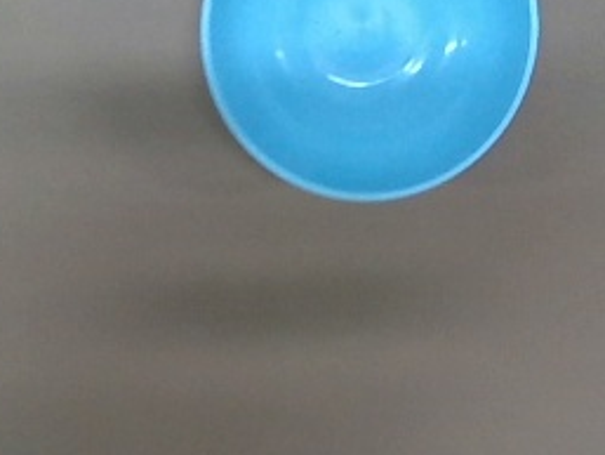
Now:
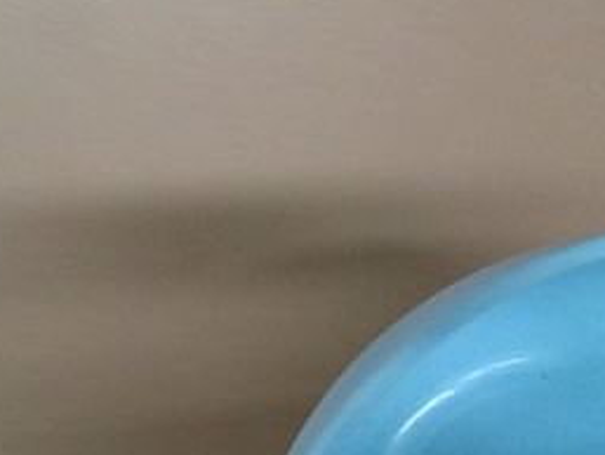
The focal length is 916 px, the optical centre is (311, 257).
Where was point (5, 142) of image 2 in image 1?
out of view
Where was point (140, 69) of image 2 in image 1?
out of view
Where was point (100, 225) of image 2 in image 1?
out of view
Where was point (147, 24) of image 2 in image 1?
out of view
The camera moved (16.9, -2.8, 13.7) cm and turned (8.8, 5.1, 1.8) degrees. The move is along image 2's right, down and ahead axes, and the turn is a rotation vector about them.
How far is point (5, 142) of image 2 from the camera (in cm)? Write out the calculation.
Match in image 1: out of view, so can't triangulate
Depth by eye ≈ 29.5 cm
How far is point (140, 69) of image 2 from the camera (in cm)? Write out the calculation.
Match in image 1: out of view, so can't triangulate
Depth by eye ≈ 29.8 cm
